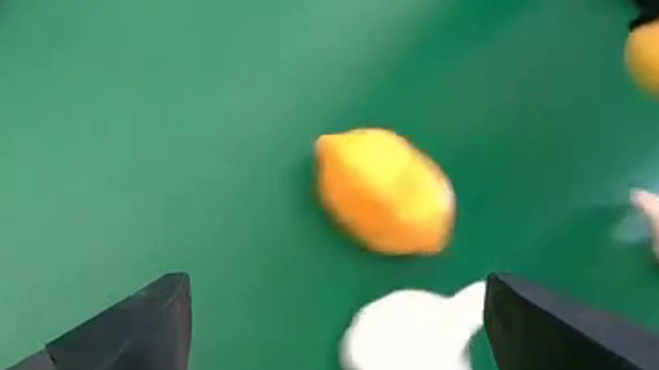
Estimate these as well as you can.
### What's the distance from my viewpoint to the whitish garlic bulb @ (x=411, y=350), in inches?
10.4 in.

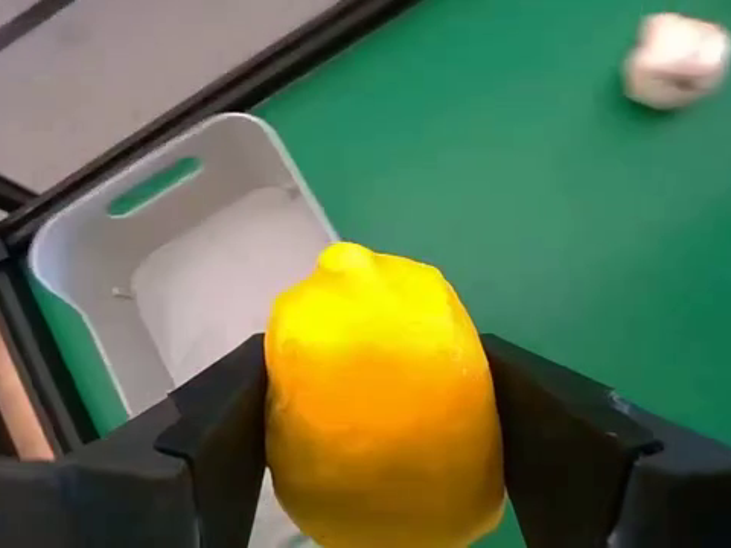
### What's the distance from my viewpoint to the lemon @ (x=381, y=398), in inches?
3.3 in.

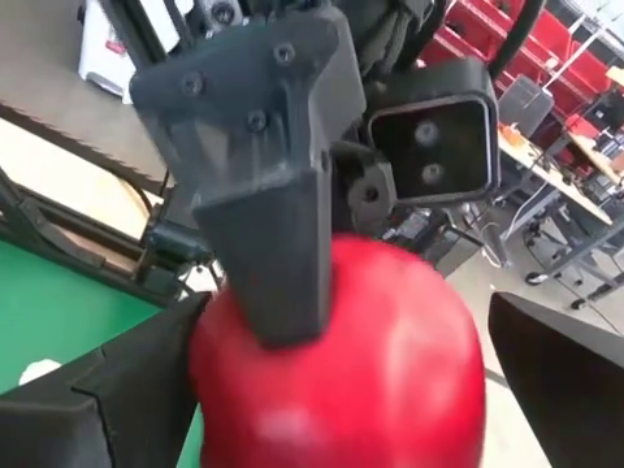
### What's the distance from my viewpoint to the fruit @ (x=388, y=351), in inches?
3.1 in.

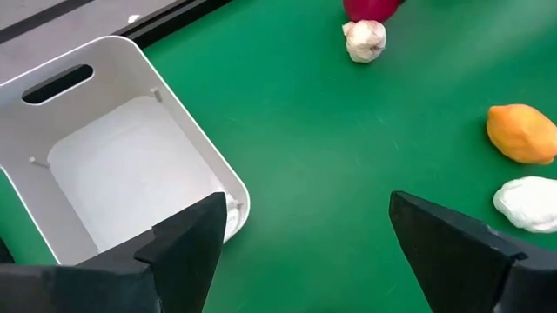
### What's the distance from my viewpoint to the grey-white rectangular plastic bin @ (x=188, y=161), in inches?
11.3 in.

